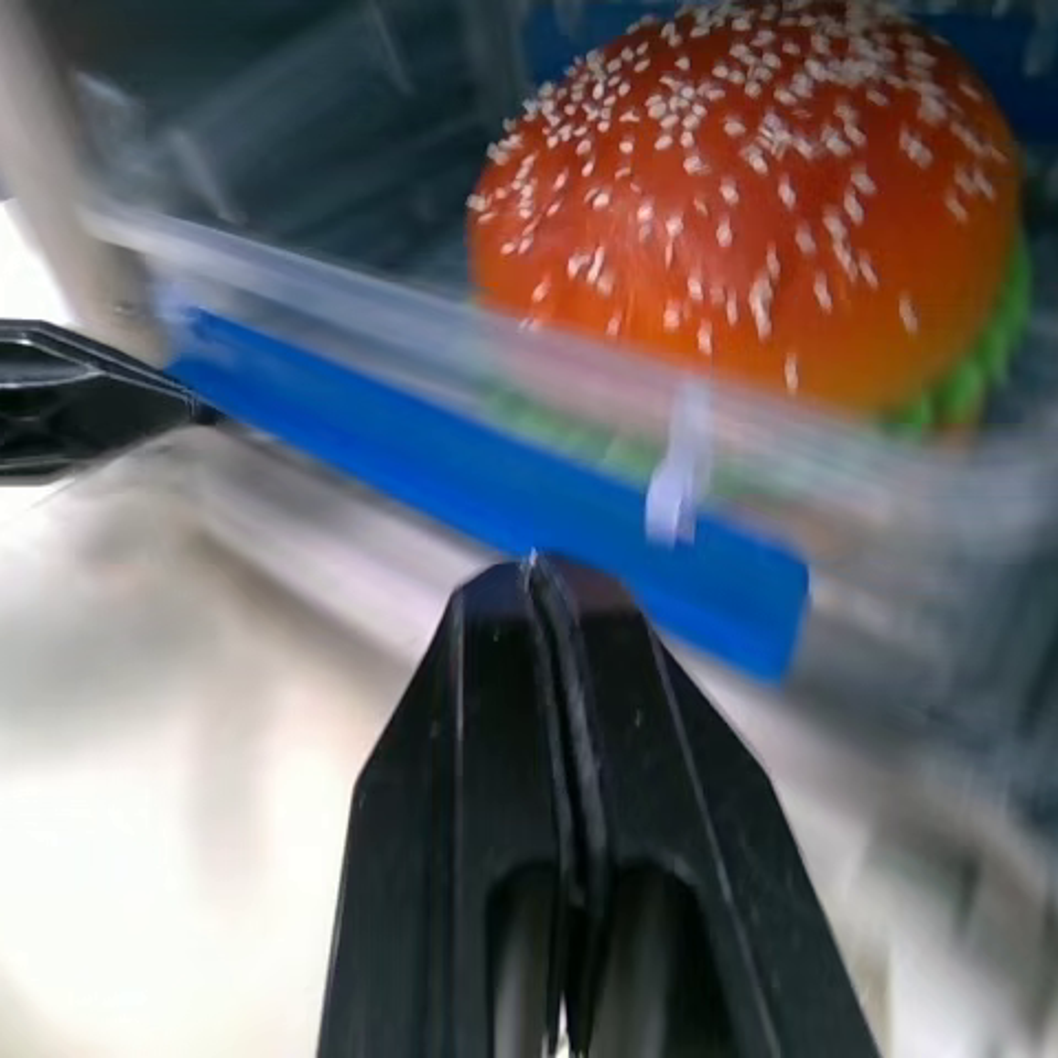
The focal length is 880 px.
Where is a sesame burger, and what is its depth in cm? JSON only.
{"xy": [741, 208], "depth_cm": 13.9}
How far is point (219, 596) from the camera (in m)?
0.255
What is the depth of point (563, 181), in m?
0.157
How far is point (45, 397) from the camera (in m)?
0.163
